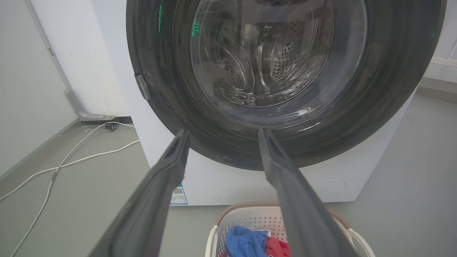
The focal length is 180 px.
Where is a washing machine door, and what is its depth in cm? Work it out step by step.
Position in the image: (375, 89)
Opposite edges: (137, 85), (417, 85)
Apparent size = 417 − 137 = 280 px
Physical size ≈ 48.3 cm
Depth = focal length × physical size / apparent size = 180 × 48.3 / 280 = 31.1 cm
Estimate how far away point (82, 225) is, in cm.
56.2
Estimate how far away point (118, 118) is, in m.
1.076
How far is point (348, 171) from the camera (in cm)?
46.5
